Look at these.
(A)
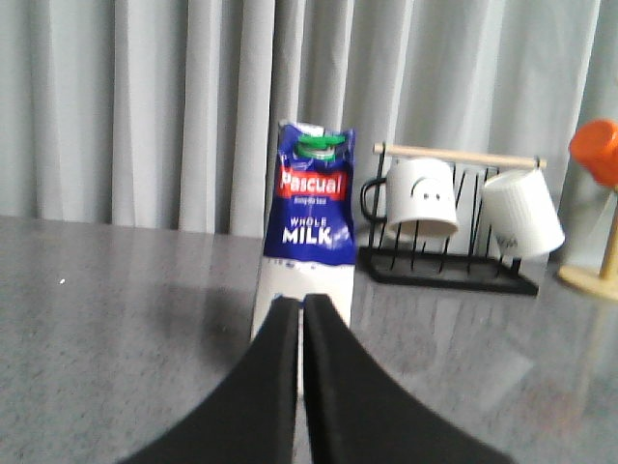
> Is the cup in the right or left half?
Right
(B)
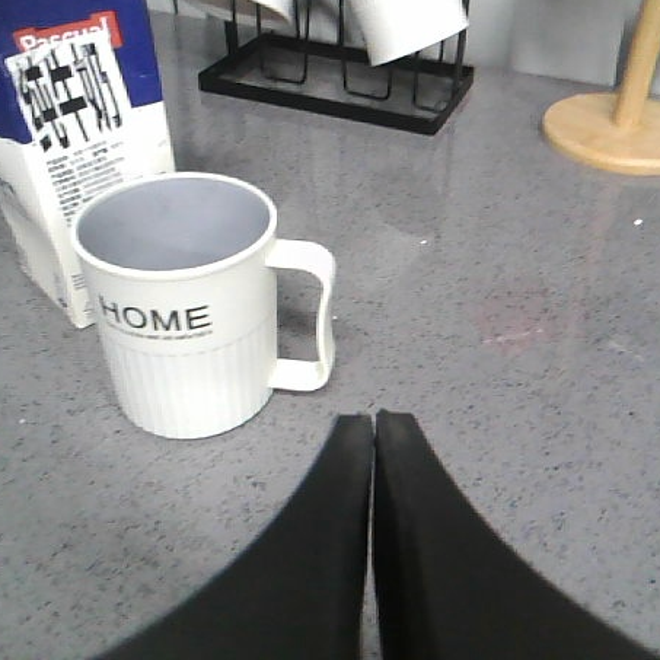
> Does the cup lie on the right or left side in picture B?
Left
